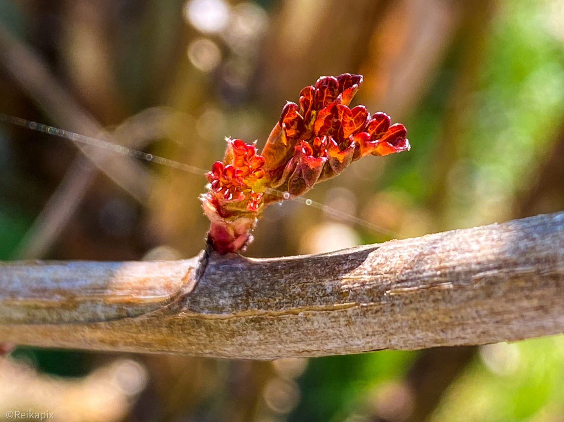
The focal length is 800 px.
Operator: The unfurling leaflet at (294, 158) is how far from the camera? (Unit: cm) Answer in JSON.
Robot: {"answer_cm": 7.0}
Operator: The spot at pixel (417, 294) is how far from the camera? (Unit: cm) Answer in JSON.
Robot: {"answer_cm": 6.7}
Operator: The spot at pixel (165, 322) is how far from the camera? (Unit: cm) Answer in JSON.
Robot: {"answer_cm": 7.3}
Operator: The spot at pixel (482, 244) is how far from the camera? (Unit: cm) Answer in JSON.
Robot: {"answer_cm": 6.6}
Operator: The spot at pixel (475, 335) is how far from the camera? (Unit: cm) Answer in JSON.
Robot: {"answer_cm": 6.7}
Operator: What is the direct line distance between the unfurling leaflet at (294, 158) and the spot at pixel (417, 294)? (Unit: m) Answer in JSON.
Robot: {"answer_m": 0.016}
